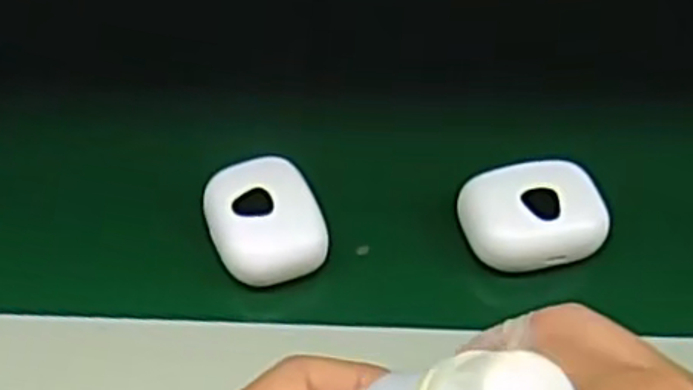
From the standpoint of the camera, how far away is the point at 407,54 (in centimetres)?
103.6

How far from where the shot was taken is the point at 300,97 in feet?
3.443

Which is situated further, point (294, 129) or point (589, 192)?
point (294, 129)

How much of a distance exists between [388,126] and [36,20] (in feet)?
1.312

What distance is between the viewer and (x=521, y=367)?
0.626ft

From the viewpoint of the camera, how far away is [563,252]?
0.406 m

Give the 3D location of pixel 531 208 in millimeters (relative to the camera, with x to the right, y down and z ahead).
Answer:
(77, 5, 408)

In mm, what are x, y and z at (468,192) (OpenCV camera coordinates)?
(53, -1, 423)

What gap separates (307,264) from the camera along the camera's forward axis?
40.2 cm

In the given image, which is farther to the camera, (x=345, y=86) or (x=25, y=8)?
(x=345, y=86)

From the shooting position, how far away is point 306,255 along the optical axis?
401 mm

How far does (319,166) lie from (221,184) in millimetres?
657

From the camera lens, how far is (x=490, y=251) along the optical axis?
0.411 m

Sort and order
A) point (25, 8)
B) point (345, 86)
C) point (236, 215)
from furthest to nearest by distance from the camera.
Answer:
point (345, 86)
point (25, 8)
point (236, 215)

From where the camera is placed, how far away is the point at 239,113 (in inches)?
41.01

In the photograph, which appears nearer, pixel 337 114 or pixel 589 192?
pixel 589 192

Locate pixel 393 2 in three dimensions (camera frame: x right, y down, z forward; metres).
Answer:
(0.051, -0.208, 1.025)

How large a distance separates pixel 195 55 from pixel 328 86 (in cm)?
15.3

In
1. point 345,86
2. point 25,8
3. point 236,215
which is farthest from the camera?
point 345,86

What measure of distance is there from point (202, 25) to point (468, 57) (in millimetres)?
289

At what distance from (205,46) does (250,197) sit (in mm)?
660

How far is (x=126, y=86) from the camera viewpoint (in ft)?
3.396

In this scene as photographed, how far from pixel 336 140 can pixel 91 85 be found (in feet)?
0.918
